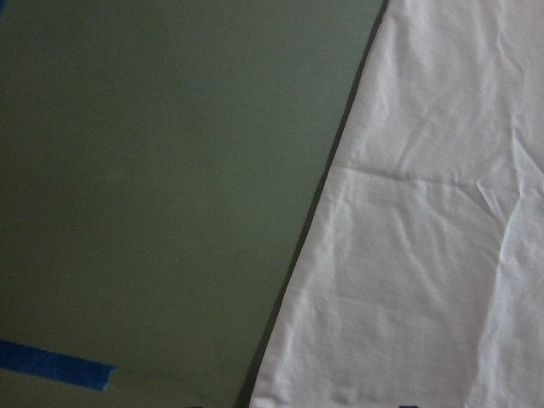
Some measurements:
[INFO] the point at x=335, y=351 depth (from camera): 18.2 centimetres
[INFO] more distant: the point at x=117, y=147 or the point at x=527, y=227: The point at x=527, y=227
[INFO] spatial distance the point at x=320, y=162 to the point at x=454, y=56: 9.7 centimetres
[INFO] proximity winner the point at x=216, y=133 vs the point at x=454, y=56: The point at x=216, y=133
